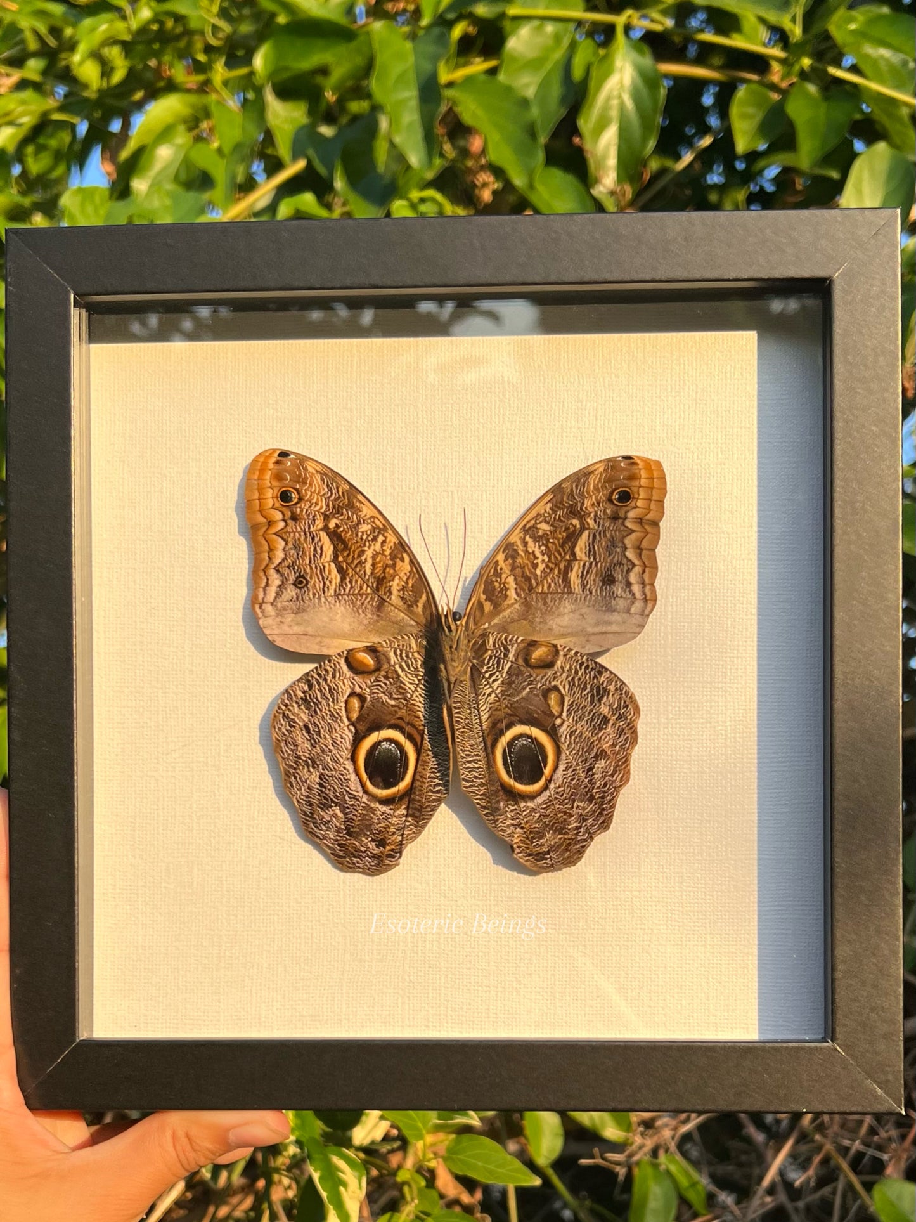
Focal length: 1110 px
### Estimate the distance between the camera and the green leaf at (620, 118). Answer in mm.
I'd estimate 388 mm.

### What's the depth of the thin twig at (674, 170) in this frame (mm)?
Close to 439 mm.

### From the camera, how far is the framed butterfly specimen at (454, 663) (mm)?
348 mm.

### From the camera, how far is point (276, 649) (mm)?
I'd estimate 353 mm.

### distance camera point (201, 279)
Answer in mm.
Depth: 344 mm.

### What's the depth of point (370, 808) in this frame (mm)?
It's 348 mm away.

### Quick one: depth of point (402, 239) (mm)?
About 342 mm.

